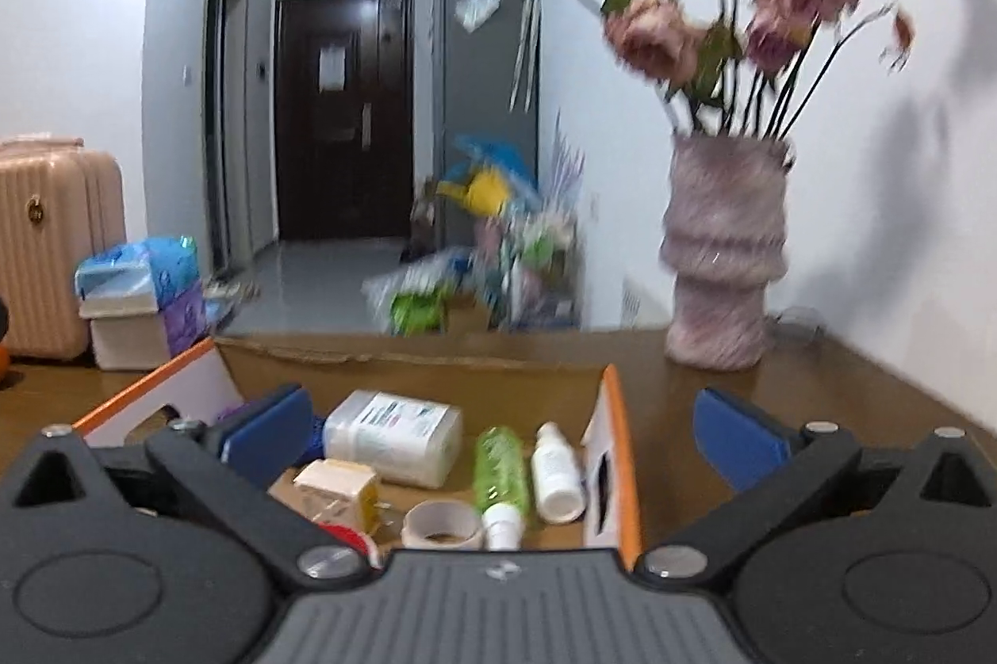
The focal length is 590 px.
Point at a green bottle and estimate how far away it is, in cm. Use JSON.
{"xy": [499, 462], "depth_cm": 35.9}
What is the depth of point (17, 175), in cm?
46.2
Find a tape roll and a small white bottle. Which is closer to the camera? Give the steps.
Tape roll: at (441, 527), depth ≈ 31.5 cm
Small white bottle: at (554, 471), depth ≈ 35.1 cm
Compare the depths: 31.5 < 35.1
Answer: tape roll
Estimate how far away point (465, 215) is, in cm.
314.4
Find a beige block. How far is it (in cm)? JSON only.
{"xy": [338, 482], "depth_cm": 31.0}
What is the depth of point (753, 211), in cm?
52.3
